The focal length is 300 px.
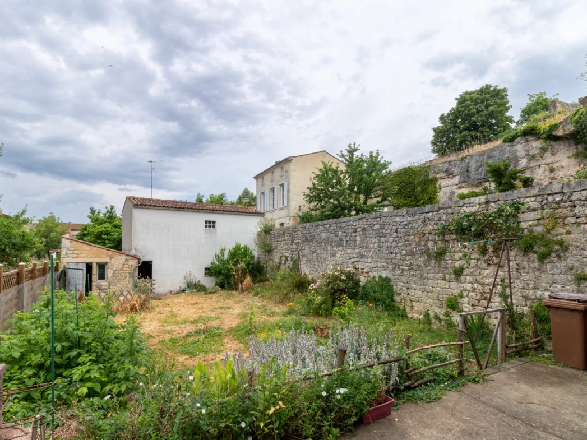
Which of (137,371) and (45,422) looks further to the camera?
(137,371)

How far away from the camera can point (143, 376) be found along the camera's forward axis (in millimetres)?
3131

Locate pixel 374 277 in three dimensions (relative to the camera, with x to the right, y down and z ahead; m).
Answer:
(2.48, 1.76, 9.18)

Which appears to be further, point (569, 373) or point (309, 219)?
point (309, 219)

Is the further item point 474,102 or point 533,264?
point 474,102

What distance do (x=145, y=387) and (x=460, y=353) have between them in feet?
12.6

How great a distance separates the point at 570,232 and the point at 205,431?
19.2 ft

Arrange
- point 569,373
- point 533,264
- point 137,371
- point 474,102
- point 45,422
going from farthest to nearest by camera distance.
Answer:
point 474,102
point 533,264
point 569,373
point 137,371
point 45,422

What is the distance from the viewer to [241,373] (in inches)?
117

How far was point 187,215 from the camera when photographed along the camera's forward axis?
15.4 meters

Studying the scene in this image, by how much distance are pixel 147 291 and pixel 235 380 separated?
10.2m

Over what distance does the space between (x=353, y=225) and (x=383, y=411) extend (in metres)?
7.45

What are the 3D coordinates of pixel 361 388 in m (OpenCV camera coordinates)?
(0.68, 1.68, 3.00)

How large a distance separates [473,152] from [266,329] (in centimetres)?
1394

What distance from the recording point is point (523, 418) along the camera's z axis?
3002mm

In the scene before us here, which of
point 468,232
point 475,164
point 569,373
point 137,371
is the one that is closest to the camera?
point 137,371

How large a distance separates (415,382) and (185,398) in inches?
107

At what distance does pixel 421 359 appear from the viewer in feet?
13.2

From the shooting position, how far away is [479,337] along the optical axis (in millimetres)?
5690

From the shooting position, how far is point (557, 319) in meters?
4.32

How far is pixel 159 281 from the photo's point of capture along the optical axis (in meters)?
14.4

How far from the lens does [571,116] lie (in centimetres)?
1117

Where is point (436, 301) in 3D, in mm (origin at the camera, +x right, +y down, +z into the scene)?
(3374, 1933, 7104)
